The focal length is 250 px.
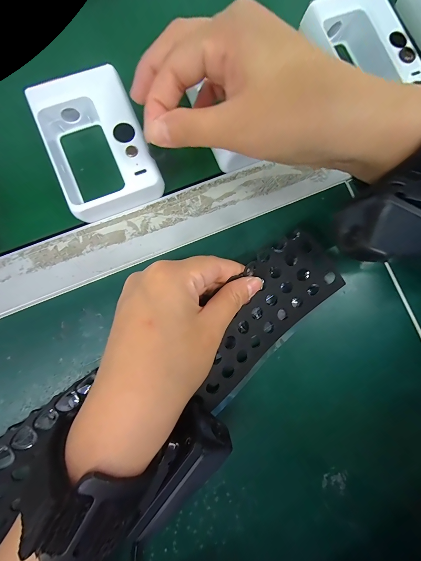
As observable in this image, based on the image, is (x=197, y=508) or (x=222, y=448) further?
(x=197, y=508)

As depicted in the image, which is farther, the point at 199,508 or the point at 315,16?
the point at 315,16

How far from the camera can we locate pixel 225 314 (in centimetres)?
14.3

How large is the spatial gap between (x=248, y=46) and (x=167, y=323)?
0.410 ft

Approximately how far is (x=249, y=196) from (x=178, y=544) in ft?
0.800

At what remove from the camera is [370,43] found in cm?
19.8

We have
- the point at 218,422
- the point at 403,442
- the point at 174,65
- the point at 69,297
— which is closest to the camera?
the point at 174,65

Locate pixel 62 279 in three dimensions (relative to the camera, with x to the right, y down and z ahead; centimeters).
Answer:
(-10.4, 0.0, 17.3)

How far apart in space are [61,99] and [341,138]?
0.594 feet

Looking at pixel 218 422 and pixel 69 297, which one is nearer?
pixel 218 422

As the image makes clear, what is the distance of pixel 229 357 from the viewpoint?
0.167m

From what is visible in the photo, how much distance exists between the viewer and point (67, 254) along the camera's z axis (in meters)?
0.176

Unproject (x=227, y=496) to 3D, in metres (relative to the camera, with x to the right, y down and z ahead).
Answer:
(0.011, 0.145, 0.165)

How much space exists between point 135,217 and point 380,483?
276 mm

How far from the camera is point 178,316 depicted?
0.379 ft

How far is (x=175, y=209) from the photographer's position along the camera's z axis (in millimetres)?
186

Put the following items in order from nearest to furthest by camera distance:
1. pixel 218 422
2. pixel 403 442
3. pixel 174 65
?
pixel 174 65, pixel 218 422, pixel 403 442

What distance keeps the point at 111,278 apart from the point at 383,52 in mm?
272

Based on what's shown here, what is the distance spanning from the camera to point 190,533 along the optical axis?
161 millimetres

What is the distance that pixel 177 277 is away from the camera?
0.406ft

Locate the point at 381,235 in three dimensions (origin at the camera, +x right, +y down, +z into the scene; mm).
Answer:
(86, -23, 124)

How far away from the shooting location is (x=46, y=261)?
174 millimetres

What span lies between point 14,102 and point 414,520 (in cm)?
93.8
